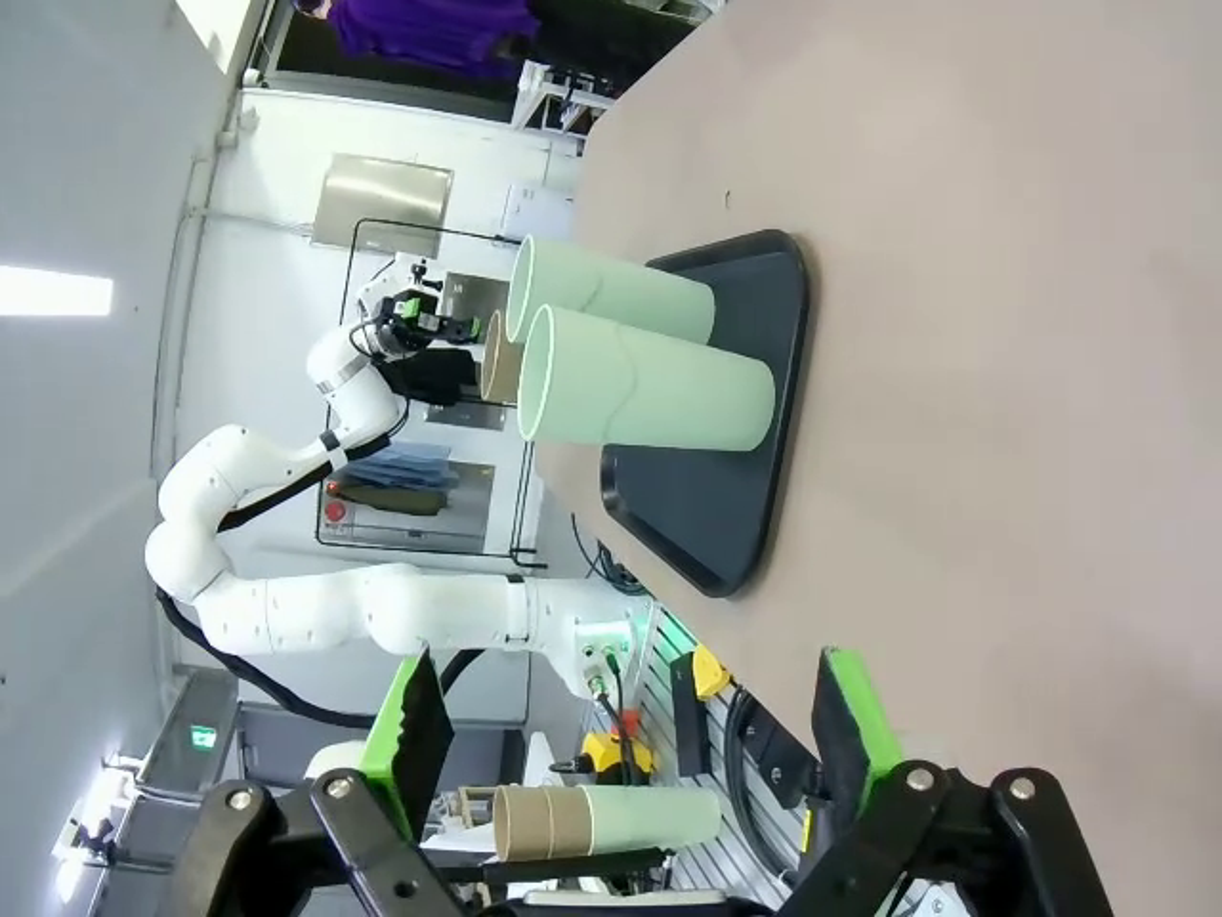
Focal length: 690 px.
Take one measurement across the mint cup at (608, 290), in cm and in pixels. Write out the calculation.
Physical size ~ 16.6 cm
Endpoints: (510, 290), (711, 290)
Apparent size = 711 - 510 = 201 px
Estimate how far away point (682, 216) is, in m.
0.642
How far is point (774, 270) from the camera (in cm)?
46.3
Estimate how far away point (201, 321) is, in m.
3.792
